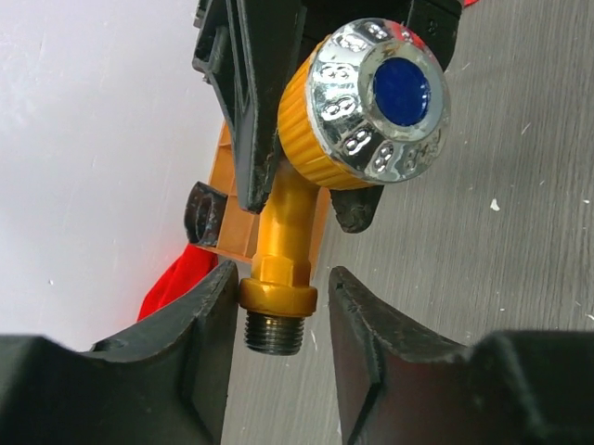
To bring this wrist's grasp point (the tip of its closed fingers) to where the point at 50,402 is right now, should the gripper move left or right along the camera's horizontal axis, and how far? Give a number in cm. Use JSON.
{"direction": "left", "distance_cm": 1.8}

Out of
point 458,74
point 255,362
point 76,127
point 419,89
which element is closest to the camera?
point 419,89

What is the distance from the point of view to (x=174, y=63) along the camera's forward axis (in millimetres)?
703

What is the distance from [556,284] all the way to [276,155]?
256 millimetres

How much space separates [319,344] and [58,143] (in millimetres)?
489

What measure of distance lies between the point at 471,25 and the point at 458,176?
0.152m

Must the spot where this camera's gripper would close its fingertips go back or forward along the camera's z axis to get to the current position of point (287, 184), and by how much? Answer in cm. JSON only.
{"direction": "back", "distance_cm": 2.2}

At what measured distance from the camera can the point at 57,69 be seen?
0.597 metres

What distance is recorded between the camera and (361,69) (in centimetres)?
8.7

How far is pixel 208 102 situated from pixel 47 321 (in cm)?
45.5

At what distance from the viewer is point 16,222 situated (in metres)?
0.568

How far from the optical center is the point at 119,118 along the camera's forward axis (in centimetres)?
65.1

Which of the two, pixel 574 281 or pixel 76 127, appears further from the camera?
pixel 76 127

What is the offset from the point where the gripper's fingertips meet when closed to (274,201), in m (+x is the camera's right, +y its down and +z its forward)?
(-0.001, -0.025, -0.020)

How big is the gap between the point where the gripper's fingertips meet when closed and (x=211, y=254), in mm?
546

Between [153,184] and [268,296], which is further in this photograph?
[153,184]

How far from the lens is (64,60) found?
602 millimetres

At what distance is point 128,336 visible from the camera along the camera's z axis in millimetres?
80

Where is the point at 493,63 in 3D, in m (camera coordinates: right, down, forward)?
(0.173, -0.141, 0.357)

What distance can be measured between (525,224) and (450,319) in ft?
0.312

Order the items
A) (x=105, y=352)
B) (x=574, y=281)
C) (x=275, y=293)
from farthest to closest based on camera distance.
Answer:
(x=574, y=281) > (x=275, y=293) > (x=105, y=352)

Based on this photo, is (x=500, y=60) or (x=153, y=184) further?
(x=153, y=184)

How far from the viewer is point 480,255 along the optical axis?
0.326 metres

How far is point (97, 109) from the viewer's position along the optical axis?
631 mm

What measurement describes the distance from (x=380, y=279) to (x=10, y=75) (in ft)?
1.918

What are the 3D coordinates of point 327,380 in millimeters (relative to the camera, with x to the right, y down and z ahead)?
(32, 168, 424)

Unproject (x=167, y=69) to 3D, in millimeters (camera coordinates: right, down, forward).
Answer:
(-227, -269, 697)
